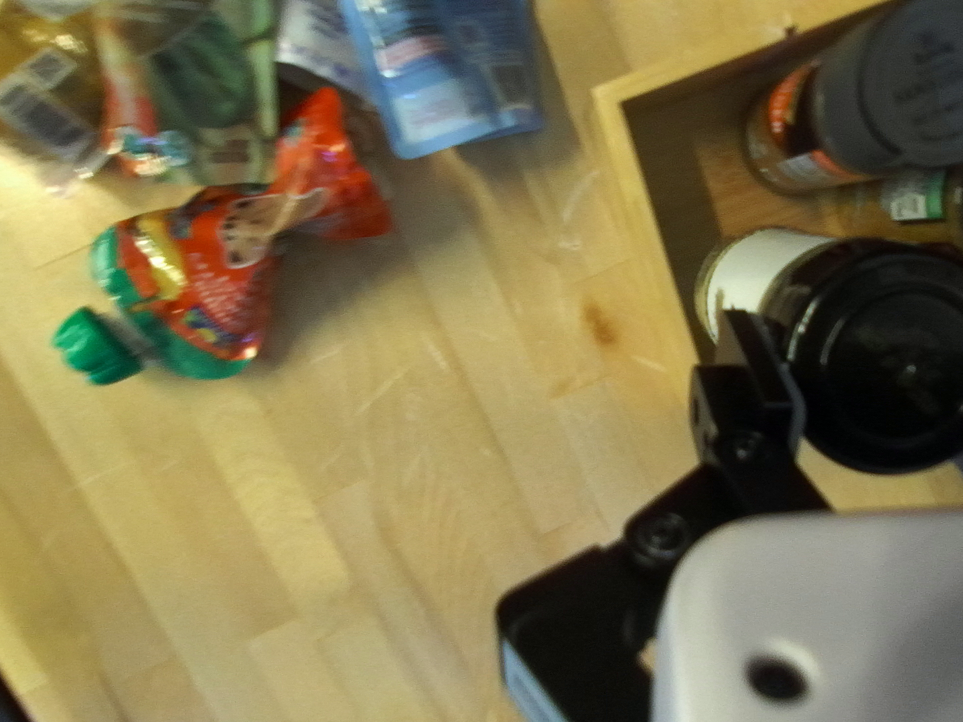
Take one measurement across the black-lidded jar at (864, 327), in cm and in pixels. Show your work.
Actual size ≈ 3.6 cm
Opposite edges: (798, 387), (945, 256)
Size in pixels = sqrt((945 - 798)^2 + (387 - 256)^2) = 197 px
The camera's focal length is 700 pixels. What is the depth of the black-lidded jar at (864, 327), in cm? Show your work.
Distance = focal length * actual size / size in pixels = 700 * 3.6 / 197 = 12.8 cm
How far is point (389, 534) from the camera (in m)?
0.311
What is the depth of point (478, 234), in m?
0.293
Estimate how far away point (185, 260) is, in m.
0.260
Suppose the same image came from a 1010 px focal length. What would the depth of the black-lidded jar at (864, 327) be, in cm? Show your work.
Distance = focal length * actual size / size in pixels = 1010 * 3.6 / 197 = 18.5 cm
